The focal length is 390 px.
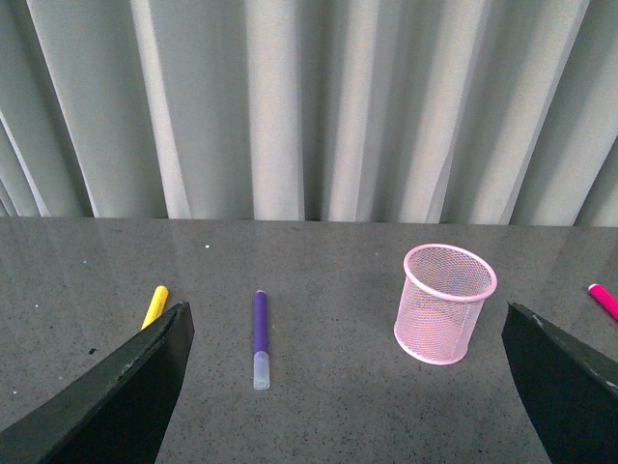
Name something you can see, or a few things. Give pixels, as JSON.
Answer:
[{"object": "upright pale pink wire-mesh cup", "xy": [441, 310]}]

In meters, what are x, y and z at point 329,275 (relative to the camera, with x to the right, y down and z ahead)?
(0.028, 0.051, 0.532)

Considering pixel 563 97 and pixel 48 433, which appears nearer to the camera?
pixel 48 433

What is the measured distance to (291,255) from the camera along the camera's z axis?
0.572 m

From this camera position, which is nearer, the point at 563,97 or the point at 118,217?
the point at 563,97

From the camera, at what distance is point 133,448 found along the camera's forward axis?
0.244 ft

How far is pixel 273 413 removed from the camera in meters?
0.347

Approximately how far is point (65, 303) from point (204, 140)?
29.5 cm

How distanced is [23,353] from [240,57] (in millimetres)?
450

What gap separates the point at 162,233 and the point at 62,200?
0.643 ft

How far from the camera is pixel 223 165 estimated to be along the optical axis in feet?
2.072

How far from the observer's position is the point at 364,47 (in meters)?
0.514

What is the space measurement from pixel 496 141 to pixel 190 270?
1.674ft

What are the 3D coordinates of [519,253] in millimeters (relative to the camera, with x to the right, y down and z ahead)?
(330, 25, 600)

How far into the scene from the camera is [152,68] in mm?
519

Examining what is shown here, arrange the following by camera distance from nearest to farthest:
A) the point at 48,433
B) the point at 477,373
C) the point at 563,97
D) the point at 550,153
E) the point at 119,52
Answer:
the point at 48,433
the point at 477,373
the point at 119,52
the point at 563,97
the point at 550,153

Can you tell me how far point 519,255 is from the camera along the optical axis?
0.595 m

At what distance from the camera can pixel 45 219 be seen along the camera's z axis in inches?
25.23
